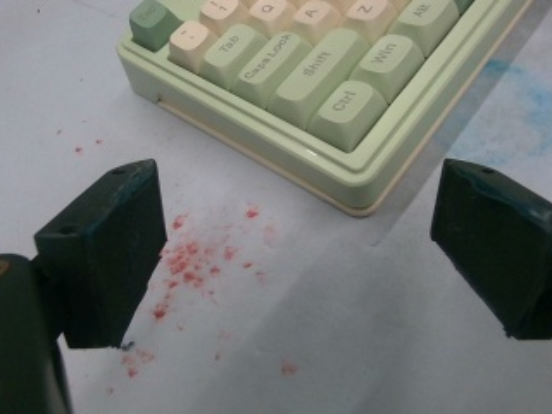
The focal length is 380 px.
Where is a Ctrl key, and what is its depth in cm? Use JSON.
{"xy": [354, 107], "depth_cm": 12.0}
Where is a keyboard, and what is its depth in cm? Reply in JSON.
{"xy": [323, 83], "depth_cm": 12.8}
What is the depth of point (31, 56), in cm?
25.2
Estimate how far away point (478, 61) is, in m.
0.139
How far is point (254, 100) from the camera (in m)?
0.138
